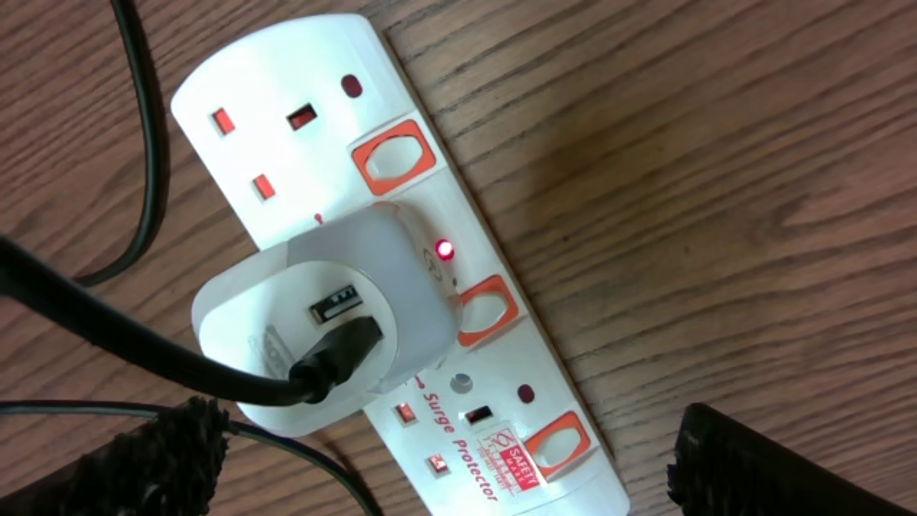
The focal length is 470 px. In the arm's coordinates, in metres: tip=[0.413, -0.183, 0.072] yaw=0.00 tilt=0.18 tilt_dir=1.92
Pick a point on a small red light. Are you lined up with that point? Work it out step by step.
Small red light: at (446, 250)
Spot straight below the gripper: (465, 322)
Offset right in the picture ≈ -0.007 m
Offset up in the picture ≈ 0.023 m
Picture right, in the arm's axes = (cos(yaw), sin(yaw)) = (cos(0.00), sin(0.00)) = (1.000, 0.000)
Picture up, in the arm's axes = (-sin(yaw), cos(yaw)) = (0.000, 1.000)
Move = offset right × picture right + offset up × picture up = -0.007 × (1.000, 0.000) + 0.023 × (0.000, 1.000) = (-0.007, 0.023) m
New position = tip + move = (0.413, -0.183) + (-0.007, 0.023) = (0.406, -0.160) m
Distance to move = √((-0.007)² + 0.023²) = 0.024 m
Lined up (within 0.02 m)? 0.024 ≥ 0.02, so no
